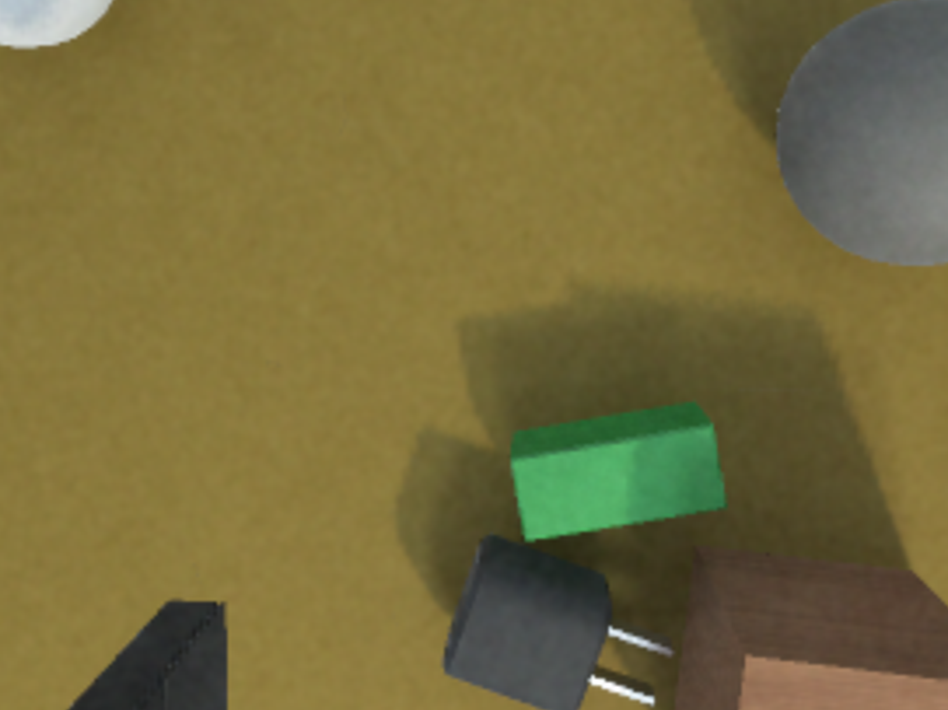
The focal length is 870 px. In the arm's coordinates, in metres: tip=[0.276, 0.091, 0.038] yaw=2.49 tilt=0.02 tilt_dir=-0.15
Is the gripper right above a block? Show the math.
Block: at (617, 470)
Going straight down, the gripper lands at: (571, 477)
Gap right in the image ≈ 0.010 m
Gap up in the image ≈ 0.001 m
Image right, in the arm's axes = (cos(yaw), sin(yaw)) = (cos(2.49), sin(2.49)) = (-0.795, 0.606)
Image up, in the arm's axes = (-sin(yaw), cos(yaw)) = (-0.606, -0.795)
Move = gap right · image right + gap up · image up = 0.010 · (-0.795, 0.606) + 0.001 · (-0.606, -0.795) = (-0.009, 0.005) m
Goal = tip + move = (0.276, 0.091) + (-0.009, 0.005) = (0.267, 0.096) m
Distance to move = √((-0.009)² + 0.005²) = 0.010 m
Lined up (within 0.02 m)? 0.010 < 0.02, so yes
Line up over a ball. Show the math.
Ball: at (921, 131)
Going straight down, the gripper lands at: (571, 477)
Gap right in the image ≈ 0.062 m
Gap up in the image ≈ 0.075 m
Image right, in the arm's axes = (cos(yaw), sin(yaw)) = (cos(2.49), sin(2.49)) = (-0.795, 0.606)
Image up, in the arm's axes = (-sin(yaw), cos(yaw)) = (-0.606, -0.795)
Move = gap right · image right + gap up · image up = 0.062 · (-0.795, 0.606) + 0.075 · (-0.606, -0.795) = (-0.095, -0.022) m
Goal = tip + move = (0.276, 0.091) + (-0.095, -0.022) = (0.181, 0.069) m
Distance to move = √((-0.095)² + (-0.022)²) = 0.098 m
Lined up to begin with (within 0.02 m)? 0.098 ≥ 0.02, so no
